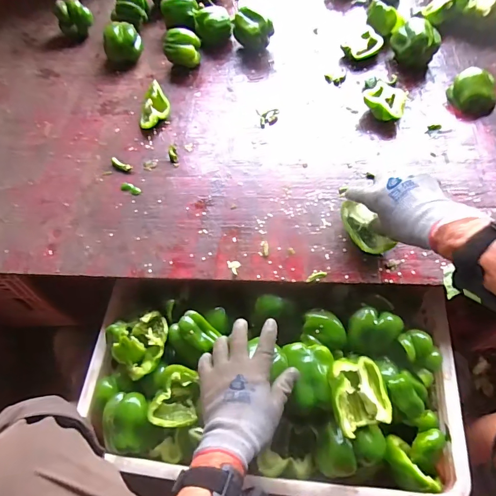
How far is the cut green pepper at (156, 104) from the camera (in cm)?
72.6
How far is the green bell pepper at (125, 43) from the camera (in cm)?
81.4
